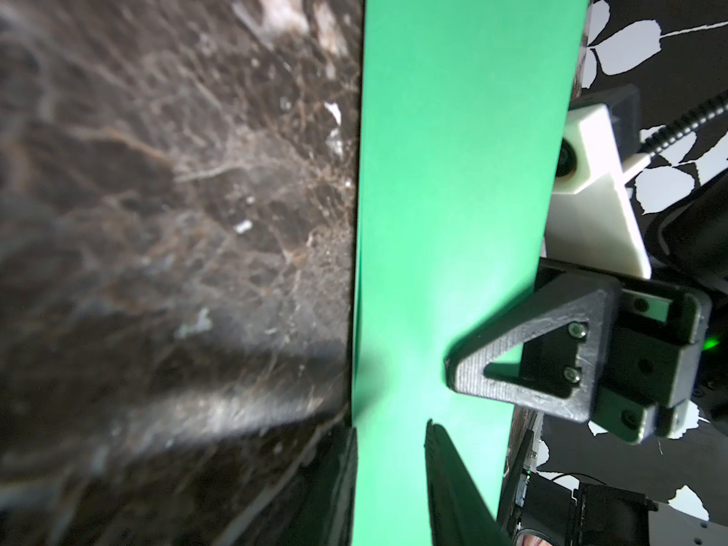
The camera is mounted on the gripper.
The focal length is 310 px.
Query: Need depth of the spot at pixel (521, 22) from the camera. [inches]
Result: 3.4in
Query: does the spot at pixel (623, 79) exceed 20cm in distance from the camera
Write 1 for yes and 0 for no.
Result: 1
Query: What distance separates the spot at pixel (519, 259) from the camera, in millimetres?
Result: 110mm
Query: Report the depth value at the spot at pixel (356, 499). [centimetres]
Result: 10.1cm
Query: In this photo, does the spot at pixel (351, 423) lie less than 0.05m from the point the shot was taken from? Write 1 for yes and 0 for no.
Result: 0
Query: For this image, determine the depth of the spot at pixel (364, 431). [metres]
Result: 0.102m
